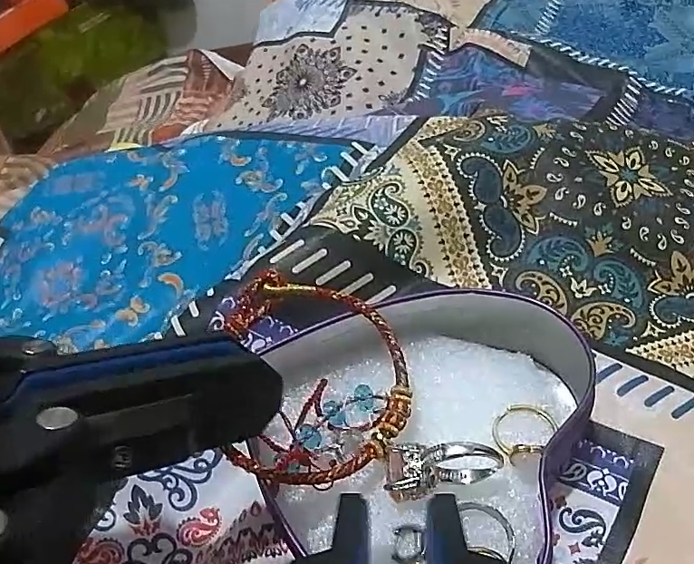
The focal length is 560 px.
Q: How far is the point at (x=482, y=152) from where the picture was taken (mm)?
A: Close to 228 millimetres.
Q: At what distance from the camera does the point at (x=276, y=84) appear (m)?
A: About 0.574 metres from the camera.
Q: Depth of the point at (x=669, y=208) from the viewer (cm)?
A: 21.0 centimetres, roughly.
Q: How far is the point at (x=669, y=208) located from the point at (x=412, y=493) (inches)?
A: Just about 6.6 inches.
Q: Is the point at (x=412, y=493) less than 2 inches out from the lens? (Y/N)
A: N.
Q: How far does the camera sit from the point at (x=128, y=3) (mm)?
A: Approximately 1471 millimetres.
